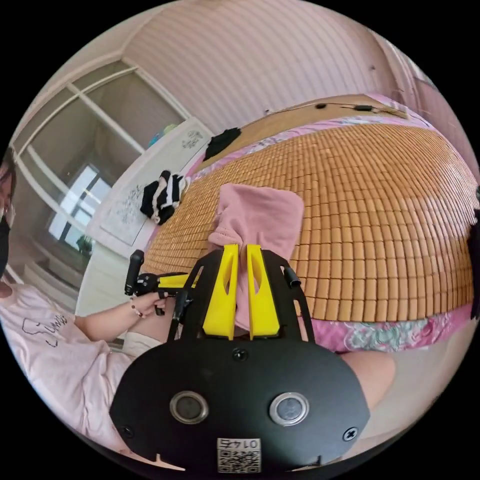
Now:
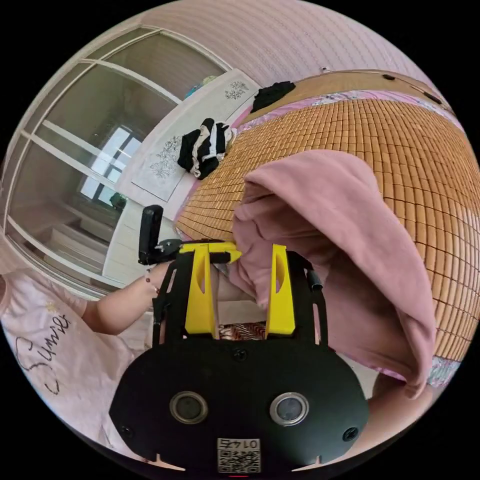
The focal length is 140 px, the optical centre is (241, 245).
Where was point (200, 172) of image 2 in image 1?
[159, 218]
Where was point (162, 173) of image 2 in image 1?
[127, 219]
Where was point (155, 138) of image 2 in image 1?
[121, 186]
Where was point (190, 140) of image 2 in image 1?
[151, 190]
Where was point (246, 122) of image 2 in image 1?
[198, 171]
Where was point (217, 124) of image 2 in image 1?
[173, 176]
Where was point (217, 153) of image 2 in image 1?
[173, 201]
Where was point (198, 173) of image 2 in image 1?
[158, 219]
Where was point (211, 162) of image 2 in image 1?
[168, 210]
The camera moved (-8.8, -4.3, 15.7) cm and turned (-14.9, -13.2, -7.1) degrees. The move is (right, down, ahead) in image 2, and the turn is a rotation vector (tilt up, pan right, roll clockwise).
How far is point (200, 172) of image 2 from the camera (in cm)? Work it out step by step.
Same point in image 1: (159, 218)
Lens distortion: too large to triangulate
Estimated depth ≈ 91.6 cm
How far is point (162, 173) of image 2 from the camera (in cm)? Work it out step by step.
Same point in image 1: (127, 219)
Lens distortion: too large to triangulate
Estimated depth ≈ 91.5 cm
